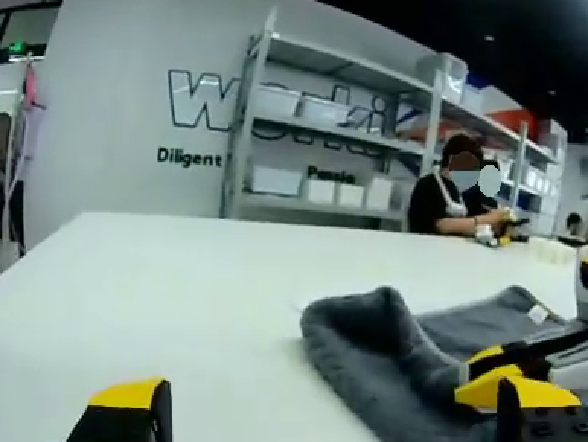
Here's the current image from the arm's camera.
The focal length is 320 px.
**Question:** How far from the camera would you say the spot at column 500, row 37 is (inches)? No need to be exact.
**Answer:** The camera is 98 inches from the spot at column 500, row 37.

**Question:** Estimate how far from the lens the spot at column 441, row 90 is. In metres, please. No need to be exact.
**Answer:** 2.41 metres from the camera.

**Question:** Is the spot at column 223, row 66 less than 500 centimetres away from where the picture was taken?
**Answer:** yes

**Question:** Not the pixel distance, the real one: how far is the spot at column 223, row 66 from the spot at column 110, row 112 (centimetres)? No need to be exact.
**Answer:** Estimated: 97 centimetres.

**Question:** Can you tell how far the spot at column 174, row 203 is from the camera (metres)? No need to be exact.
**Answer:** Around 2.49 metres.

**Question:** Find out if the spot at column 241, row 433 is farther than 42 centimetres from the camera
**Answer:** no

